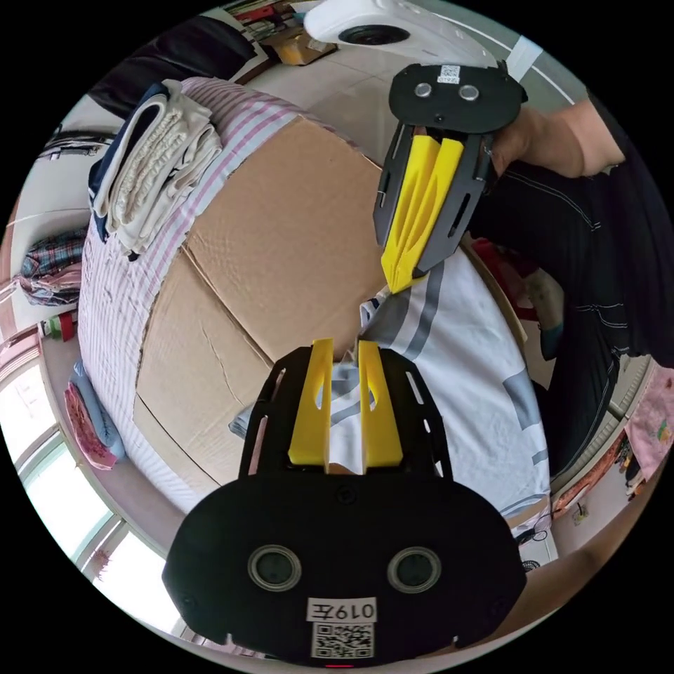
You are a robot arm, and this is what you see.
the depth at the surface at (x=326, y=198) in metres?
The surface at (x=326, y=198) sits 0.214 m from the camera.
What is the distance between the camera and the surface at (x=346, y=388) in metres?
The camera is separated from the surface at (x=346, y=388) by 0.263 m.
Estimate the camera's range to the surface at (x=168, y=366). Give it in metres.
Seen from the camera, the surface at (x=168, y=366) lies at a depth of 0.352 m.
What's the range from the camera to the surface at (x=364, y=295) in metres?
The distance from the camera to the surface at (x=364, y=295) is 0.243 m.
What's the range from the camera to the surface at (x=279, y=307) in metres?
In this image, the depth of the surface at (x=279, y=307) is roughly 0.265 m.
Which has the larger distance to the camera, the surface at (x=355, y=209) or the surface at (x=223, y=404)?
Depth comparison of the surface at (x=355, y=209) and the surface at (x=223, y=404): the farther is the surface at (x=223, y=404).
